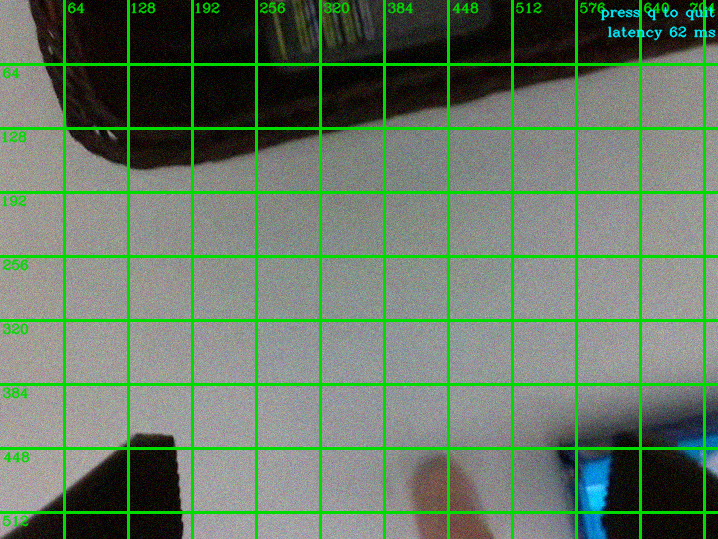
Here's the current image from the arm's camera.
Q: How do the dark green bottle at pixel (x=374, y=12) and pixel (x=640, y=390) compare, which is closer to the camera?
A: The dark green bottle at pixel (x=374, y=12).
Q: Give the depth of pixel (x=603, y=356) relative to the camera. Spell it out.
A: Thirty-nine centimetres.
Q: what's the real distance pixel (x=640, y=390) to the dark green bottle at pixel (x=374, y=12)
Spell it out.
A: Twenty-three centimetres.
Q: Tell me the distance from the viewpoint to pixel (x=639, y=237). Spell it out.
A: Thirty-nine centimetres.
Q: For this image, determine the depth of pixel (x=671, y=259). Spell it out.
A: Thirty-nine centimetres.
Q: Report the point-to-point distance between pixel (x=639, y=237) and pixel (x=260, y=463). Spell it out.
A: Twenty-three centimetres.
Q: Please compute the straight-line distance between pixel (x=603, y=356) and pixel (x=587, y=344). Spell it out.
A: One centimetre.
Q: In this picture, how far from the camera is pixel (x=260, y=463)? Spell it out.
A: Thirty-nine centimetres.
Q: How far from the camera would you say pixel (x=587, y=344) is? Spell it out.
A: Thirty-nine centimetres.
